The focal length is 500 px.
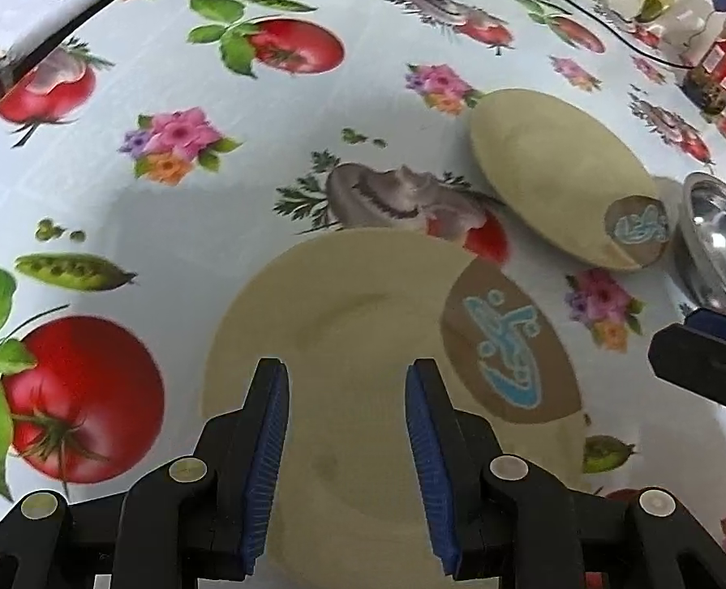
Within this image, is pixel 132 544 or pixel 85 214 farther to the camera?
pixel 85 214

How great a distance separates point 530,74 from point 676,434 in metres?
0.29

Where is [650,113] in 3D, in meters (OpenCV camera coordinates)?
(0.280, -0.167, 0.402)

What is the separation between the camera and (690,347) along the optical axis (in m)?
0.14

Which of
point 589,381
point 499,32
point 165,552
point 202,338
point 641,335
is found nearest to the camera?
point 165,552

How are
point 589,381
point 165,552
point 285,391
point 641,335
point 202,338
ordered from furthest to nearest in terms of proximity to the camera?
point 641,335 → point 589,381 → point 202,338 → point 285,391 → point 165,552

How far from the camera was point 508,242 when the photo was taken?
0.26 m

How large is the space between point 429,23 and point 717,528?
1.339 feet

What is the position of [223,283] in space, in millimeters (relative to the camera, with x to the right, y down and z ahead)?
(-58, -4, 201)

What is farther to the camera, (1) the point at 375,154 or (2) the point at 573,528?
(1) the point at 375,154

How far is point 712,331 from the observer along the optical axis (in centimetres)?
15.5

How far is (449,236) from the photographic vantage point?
24.6cm

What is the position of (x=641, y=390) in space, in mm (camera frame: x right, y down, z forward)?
(147, 53, 232)

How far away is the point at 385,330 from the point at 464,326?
3.4cm

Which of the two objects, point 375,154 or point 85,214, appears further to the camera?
point 375,154

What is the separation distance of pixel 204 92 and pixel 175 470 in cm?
23.0

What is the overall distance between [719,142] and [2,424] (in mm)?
649

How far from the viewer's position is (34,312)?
0.17 m

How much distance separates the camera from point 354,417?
177 mm

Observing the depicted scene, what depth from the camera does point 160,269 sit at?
0.641 feet

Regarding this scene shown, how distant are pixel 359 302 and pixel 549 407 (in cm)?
8.9

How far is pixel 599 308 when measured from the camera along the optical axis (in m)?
0.25

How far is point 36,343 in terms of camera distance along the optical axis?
16.5cm
